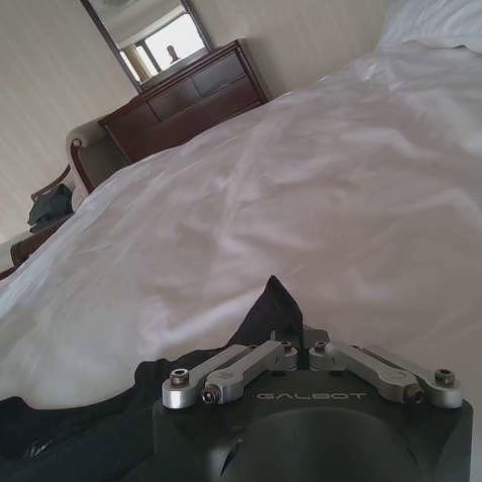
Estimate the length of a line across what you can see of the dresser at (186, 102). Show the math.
Physical size ≈ 114.1 cm
Edge pixels: (112, 139), (254, 69)
Size in the image = √((254 - 112)² + (139 - 69)²) = 158 px
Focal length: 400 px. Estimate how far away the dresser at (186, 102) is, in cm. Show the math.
Depth = focal length · physical size / size in the image = 400 · 114.1 / 158 = 288.9 cm
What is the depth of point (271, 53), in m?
3.03
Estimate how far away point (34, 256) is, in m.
1.00
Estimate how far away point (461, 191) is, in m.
0.33
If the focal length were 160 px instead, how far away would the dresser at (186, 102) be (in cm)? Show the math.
Depth = focal length · physical size / size in the image = 160 · 114.1 / 158 = 115.5 cm
